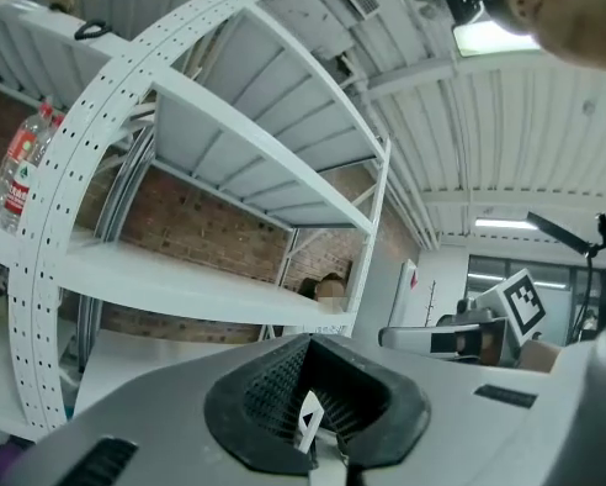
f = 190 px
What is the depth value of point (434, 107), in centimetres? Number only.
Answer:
131.5
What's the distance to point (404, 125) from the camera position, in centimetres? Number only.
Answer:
165.1
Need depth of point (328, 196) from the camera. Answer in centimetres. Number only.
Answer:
61.5
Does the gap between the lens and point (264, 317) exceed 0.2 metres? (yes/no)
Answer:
yes
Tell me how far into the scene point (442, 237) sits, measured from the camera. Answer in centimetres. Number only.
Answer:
378.3
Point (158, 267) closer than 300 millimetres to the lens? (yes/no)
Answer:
no
